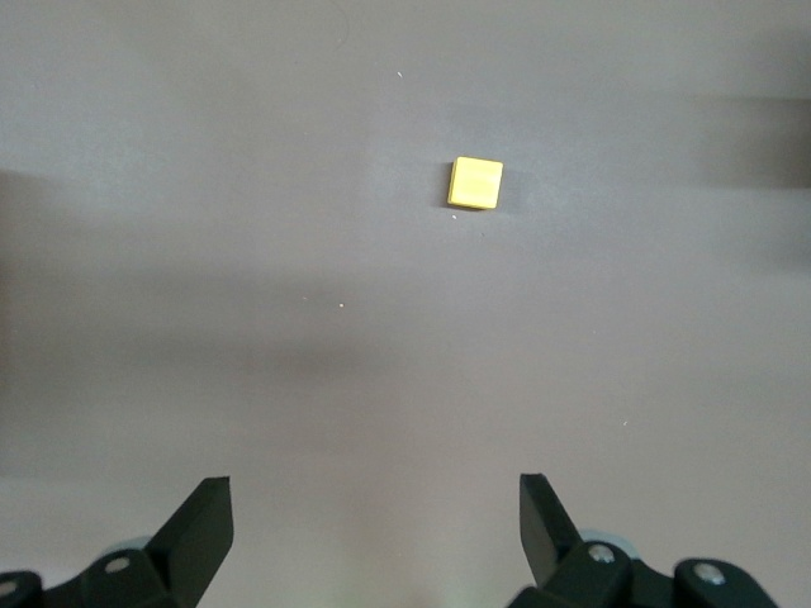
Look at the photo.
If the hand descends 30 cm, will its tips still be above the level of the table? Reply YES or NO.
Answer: YES.
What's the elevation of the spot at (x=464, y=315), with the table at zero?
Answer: About 0.0 cm.
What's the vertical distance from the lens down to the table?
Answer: About 59.1 cm.
